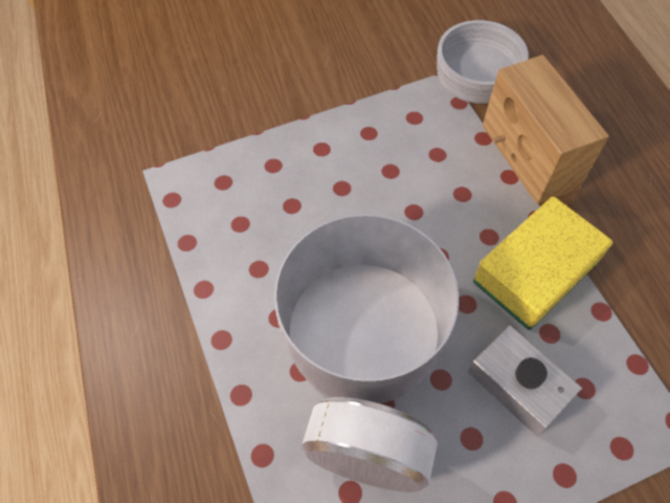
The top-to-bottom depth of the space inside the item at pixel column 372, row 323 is 2.7in.
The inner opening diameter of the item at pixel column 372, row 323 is 4.9in.
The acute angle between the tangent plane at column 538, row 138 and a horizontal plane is 90 deg.
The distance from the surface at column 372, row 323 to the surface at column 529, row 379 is 4.9in.
